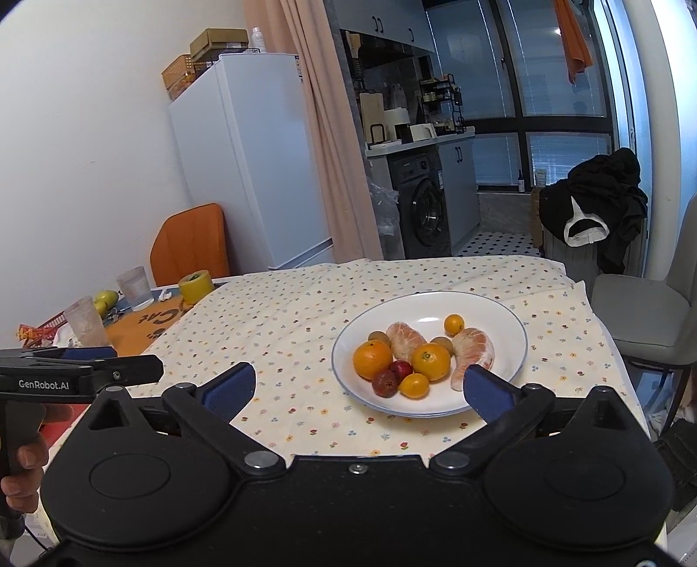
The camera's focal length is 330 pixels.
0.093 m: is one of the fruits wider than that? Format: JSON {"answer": false}
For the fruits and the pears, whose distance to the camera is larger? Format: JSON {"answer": "pears"}
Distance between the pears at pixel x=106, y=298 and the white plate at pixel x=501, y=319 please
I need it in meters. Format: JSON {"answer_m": 1.016}
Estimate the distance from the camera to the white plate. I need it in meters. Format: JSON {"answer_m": 0.343}
